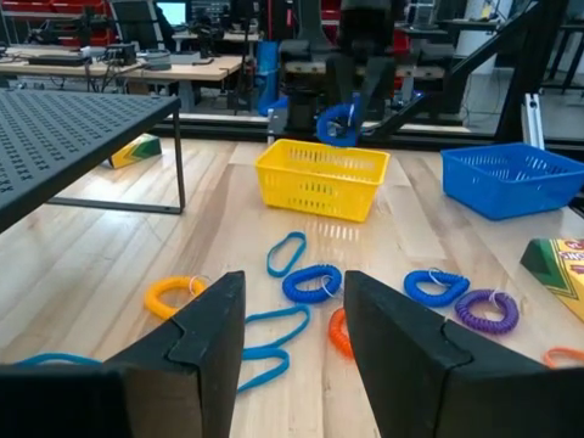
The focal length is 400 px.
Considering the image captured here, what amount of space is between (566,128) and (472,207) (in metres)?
3.542

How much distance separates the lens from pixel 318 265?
38.1 centimetres

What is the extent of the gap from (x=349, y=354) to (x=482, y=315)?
0.130 m

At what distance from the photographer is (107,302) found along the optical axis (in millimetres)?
325

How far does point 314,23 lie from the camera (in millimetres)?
630

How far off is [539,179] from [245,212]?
1.144 feet

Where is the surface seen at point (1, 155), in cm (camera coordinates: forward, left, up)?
(24.2, 19.0, 4.2)

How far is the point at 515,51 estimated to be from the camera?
0.721 meters

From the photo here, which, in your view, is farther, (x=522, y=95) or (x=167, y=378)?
(x=522, y=95)

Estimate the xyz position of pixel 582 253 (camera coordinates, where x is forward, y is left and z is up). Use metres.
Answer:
(0.387, -0.270, -0.033)

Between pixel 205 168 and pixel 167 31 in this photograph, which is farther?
pixel 167 31

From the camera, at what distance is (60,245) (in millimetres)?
396

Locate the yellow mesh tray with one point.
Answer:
(321, 180)

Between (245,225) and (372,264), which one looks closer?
(372,264)

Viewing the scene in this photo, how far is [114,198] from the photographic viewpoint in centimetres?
49.5

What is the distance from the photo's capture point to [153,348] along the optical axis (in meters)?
0.063

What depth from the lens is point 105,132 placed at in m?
0.295

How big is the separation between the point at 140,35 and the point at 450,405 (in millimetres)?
3715
